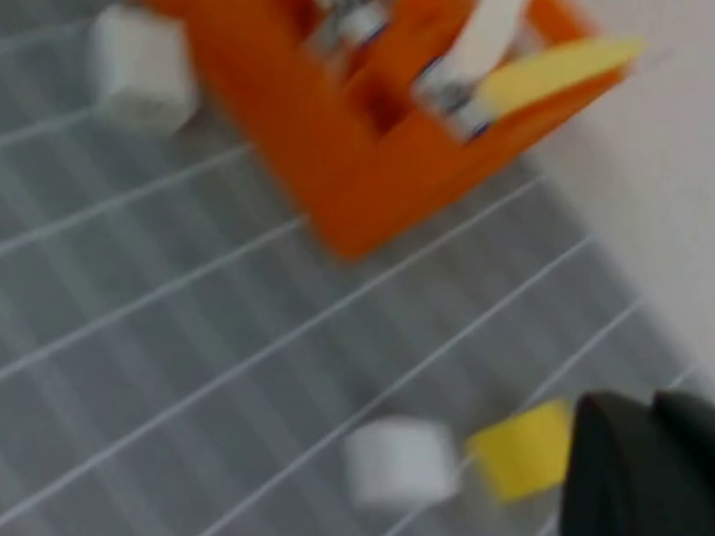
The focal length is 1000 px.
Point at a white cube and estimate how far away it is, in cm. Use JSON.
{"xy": [143, 71], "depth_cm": 49.5}
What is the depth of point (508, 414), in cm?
52.8
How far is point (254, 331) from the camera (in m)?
0.471
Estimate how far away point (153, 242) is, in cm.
47.0
